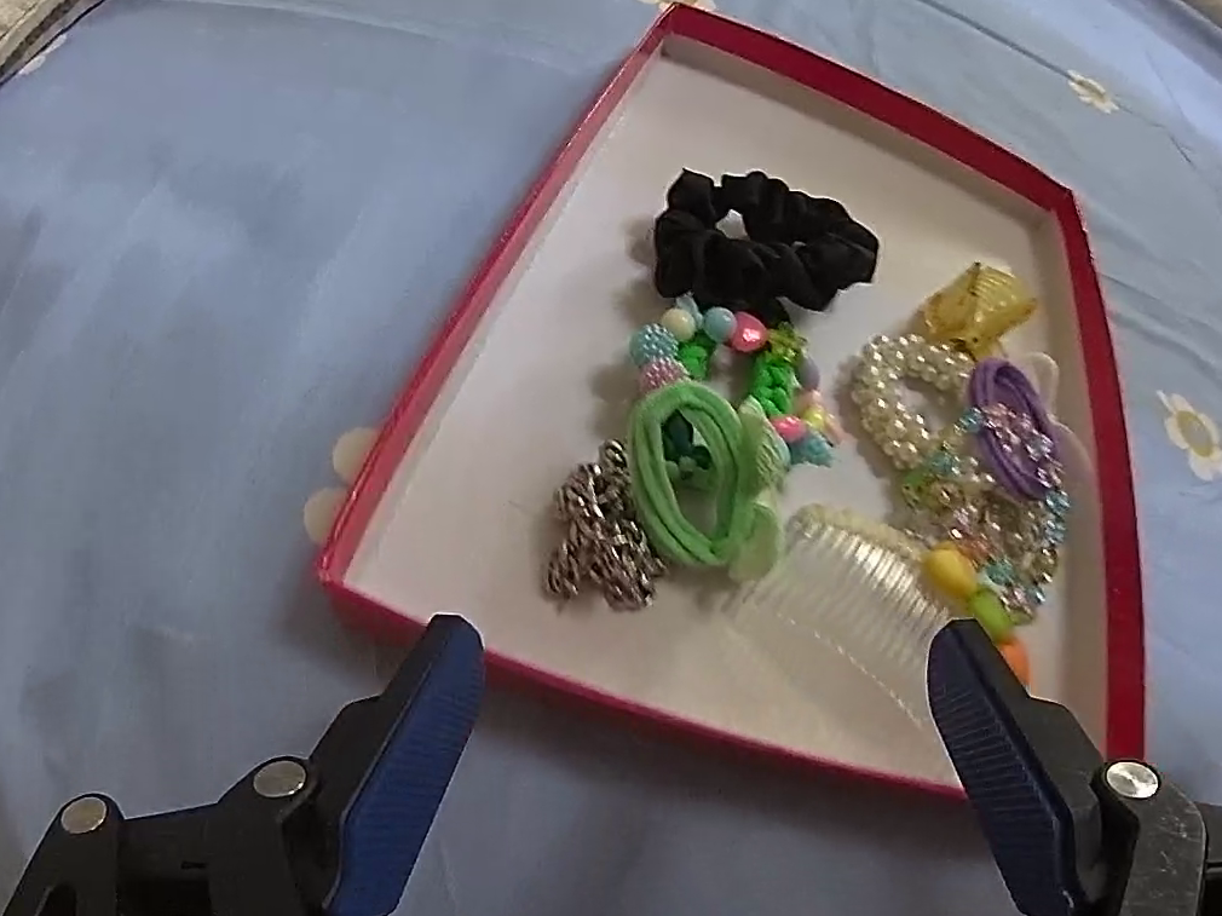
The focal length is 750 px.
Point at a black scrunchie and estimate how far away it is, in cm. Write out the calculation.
Pixel: (803, 248)
Opposite edges: (656, 220), (871, 275)
Span in the image = √((871 − 656)² + (275 − 220)²) = 222 px
Real span ≈ 7.2 cm
Depth = focal length × real span / span in the image = 750 × 7.2 / 222 = 24.3 cm
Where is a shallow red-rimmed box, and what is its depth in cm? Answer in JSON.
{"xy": [522, 385], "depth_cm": 20.2}
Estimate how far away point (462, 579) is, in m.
0.17
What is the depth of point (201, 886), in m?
0.05
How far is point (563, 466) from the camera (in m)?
0.19
